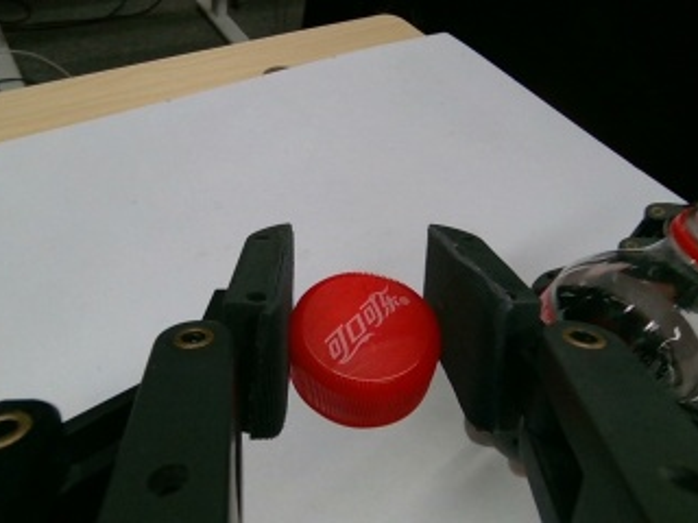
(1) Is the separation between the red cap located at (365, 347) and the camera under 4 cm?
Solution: No.
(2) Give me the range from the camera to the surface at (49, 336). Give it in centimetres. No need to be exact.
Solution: Close to 29 cm.
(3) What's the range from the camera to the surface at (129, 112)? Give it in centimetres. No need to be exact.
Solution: Its depth is about 42 cm.
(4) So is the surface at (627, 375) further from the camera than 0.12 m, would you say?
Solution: No.
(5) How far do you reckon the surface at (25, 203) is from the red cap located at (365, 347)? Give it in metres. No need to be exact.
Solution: ~0.35 m
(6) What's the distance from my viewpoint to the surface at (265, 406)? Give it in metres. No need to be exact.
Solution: Maybe 0.08 m.
